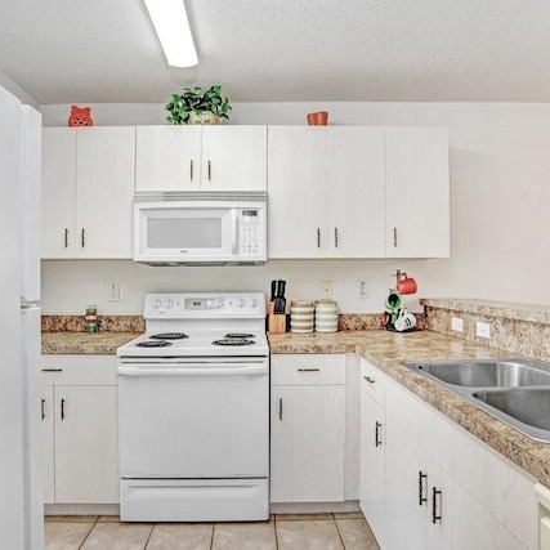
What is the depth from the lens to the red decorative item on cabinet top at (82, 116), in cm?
286.7
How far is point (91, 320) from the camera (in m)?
3.045
